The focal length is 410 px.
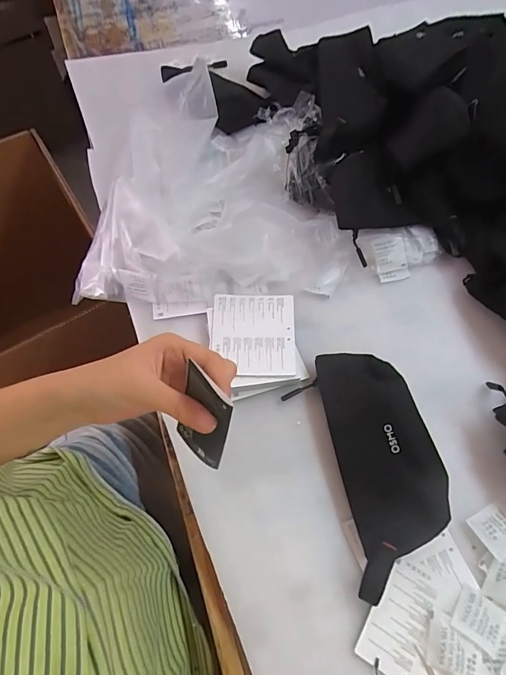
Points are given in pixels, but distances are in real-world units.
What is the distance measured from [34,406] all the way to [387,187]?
44.8 centimetres

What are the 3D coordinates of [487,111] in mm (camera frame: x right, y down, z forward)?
(281, -270, 491)

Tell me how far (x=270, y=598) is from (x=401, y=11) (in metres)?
1.068

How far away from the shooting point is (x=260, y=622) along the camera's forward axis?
34.0cm

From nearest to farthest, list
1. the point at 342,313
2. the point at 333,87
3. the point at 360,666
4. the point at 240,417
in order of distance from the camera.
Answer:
the point at 360,666
the point at 240,417
the point at 342,313
the point at 333,87

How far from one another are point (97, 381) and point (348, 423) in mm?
232

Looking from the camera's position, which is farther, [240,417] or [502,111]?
[502,111]

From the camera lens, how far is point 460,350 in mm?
454

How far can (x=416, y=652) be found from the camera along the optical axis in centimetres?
33.0

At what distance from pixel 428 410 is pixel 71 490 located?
1.181 feet

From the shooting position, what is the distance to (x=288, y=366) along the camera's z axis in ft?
1.394

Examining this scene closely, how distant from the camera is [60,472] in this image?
1.303 ft

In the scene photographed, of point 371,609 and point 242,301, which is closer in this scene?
point 371,609

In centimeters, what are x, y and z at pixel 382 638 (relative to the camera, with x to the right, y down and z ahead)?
(10.8, 25.1, 33.4)

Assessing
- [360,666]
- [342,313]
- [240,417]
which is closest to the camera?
[360,666]

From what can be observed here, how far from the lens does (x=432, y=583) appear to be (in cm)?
35.3

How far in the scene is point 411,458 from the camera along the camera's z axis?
36.2cm

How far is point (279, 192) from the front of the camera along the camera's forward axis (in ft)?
1.688

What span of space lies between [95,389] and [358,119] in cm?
43.6

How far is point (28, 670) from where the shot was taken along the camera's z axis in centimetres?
22.9

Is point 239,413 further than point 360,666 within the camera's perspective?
Yes

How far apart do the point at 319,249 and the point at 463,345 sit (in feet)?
0.640

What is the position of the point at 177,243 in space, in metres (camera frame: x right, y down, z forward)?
(-0.083, -0.103, 0.451)
